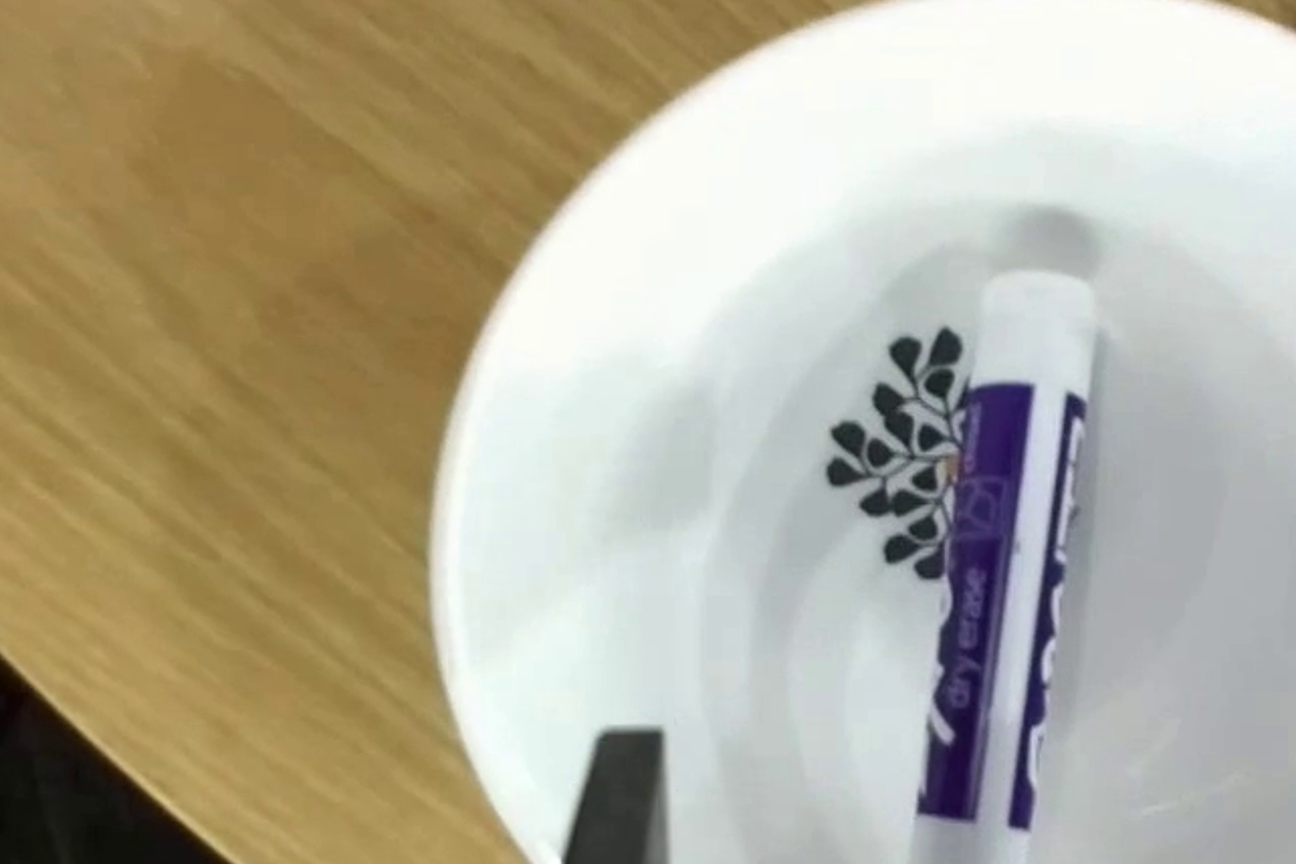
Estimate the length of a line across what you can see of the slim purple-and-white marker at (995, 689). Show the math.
Actual span ≈ 1.4 cm
Edges: (936, 682), (1044, 696)
Apparent span = √((1044 − 936)² + (696 − 682)²) = 109 px
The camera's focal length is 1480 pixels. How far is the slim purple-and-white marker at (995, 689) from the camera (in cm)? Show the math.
Distance from the camera = focal length × actual span / apparent span = 1480 × 1.4 / 109 = 19.0 cm
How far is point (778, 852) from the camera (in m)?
0.203
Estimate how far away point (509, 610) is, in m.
0.177
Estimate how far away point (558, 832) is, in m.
0.181
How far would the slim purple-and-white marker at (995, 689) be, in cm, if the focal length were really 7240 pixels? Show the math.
Distance from the camera = focal length × actual span / apparent span = 7240 × 1.4 / 109 = 93.0 cm
